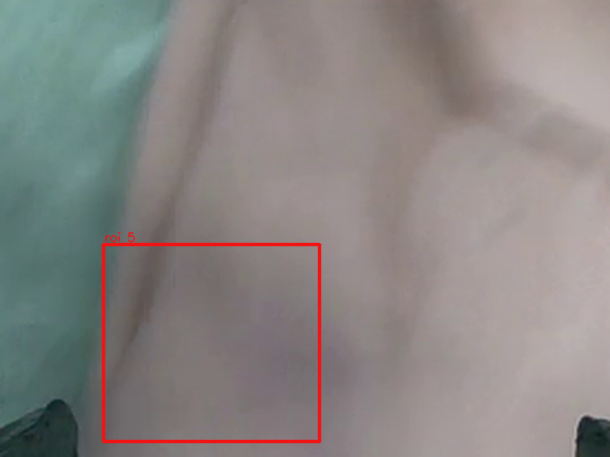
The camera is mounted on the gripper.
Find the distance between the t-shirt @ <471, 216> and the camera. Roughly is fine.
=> 27 centimeters.
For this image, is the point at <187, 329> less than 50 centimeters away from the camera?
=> Yes.
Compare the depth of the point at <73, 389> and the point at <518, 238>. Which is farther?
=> The point at <518, 238>.
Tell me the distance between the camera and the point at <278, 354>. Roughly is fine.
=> 24 centimeters.
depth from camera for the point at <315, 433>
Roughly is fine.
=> 25 centimeters.
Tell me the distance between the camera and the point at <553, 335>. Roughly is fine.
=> 29 centimeters.
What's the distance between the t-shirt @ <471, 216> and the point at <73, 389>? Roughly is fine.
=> 13 centimeters.
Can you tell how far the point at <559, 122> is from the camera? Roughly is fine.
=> 28 centimeters.
